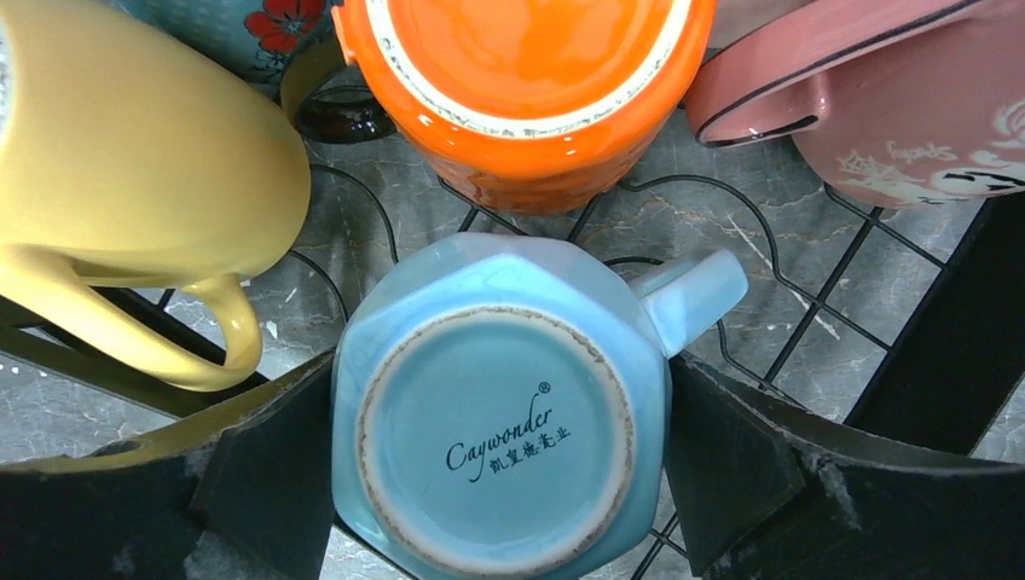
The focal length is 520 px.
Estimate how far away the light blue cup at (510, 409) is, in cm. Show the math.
Actual span ≈ 6.4 cm
Edge pixels: (332, 397), (666, 421)
Apparent span = sqrt((666 - 332)^2 + (421 - 397)^2) = 335 px
Depth = focal length * actual span / apparent span = 520 * 6.4 / 335 = 9.9 cm
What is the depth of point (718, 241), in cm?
21.5
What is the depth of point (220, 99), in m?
0.150
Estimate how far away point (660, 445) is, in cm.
10.2
